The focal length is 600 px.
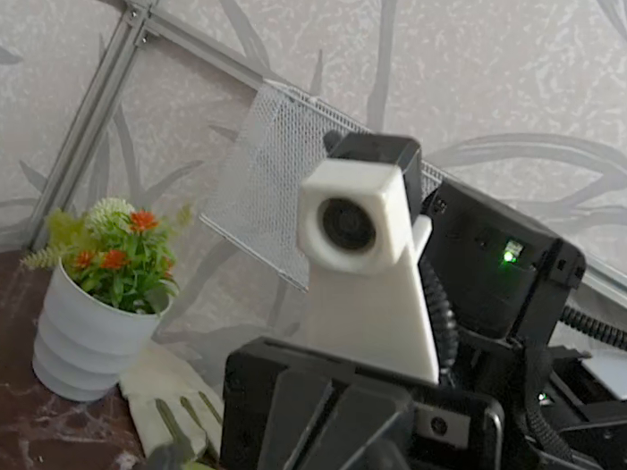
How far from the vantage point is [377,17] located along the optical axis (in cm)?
75.5

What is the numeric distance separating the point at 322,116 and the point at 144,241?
25.4 centimetres

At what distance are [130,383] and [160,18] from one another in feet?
1.491

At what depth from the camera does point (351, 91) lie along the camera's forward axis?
0.773 meters

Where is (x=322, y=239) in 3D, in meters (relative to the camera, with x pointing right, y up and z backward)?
(0.002, 0.000, -0.211)

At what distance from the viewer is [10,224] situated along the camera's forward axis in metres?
0.851

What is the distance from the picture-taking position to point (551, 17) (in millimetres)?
701

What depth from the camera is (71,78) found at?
800 millimetres

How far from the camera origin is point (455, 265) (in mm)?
285

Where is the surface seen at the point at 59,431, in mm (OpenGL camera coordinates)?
(-249, -174, -605)

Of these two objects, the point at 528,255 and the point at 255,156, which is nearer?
the point at 528,255

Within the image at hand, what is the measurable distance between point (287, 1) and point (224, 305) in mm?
398

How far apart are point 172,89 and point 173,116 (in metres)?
0.036

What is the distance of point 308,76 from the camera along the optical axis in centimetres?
78.7

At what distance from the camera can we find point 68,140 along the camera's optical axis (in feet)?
2.819

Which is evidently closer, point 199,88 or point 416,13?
point 416,13

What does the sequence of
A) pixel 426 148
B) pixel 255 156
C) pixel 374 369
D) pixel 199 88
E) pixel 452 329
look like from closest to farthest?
pixel 374 369, pixel 452 329, pixel 255 156, pixel 426 148, pixel 199 88

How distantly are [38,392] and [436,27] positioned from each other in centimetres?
59.5

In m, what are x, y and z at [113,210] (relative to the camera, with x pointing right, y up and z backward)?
(-0.230, 0.029, -0.678)

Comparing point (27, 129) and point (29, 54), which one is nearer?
point (29, 54)

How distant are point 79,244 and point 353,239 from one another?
1.626ft

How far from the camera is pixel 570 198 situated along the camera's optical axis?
0.717m

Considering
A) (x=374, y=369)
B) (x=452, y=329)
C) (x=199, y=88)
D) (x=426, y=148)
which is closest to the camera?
(x=374, y=369)
